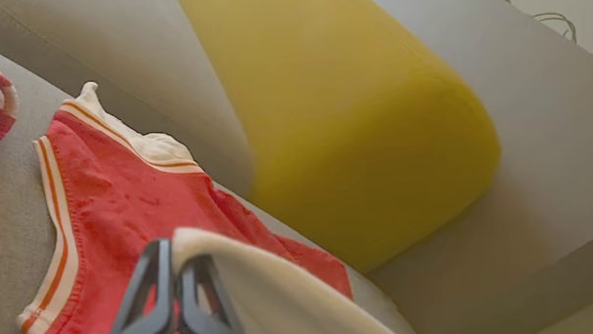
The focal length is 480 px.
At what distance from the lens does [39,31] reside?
0.522 meters

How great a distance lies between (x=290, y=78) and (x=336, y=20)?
151 mm

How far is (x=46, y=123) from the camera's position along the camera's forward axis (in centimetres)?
32.9

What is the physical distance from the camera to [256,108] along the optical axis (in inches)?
40.66

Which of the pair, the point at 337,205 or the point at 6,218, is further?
the point at 337,205

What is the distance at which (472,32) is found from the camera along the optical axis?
1239 mm

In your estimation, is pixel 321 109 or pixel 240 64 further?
pixel 240 64

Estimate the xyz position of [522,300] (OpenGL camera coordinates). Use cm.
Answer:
(39.6, -24.2, -95.0)

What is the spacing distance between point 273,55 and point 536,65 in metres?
0.521

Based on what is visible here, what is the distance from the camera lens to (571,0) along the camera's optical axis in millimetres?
1485

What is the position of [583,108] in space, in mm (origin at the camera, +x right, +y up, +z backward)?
(504, 100, -1007)

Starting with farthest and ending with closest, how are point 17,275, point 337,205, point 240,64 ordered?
point 240,64 → point 337,205 → point 17,275

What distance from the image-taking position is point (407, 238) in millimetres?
985

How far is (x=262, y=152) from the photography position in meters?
0.945

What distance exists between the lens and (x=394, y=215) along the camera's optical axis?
93.0cm

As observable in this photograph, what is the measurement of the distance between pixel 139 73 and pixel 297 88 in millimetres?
403

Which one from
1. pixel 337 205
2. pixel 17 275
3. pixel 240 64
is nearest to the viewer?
pixel 17 275

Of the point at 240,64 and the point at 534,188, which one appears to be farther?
the point at 240,64

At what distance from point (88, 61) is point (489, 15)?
3.194 feet

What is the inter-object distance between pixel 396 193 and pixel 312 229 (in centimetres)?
15.6

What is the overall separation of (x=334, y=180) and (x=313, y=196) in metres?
0.046

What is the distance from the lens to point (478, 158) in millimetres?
914

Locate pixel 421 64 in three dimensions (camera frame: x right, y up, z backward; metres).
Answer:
(0.199, 0.167, -0.882)
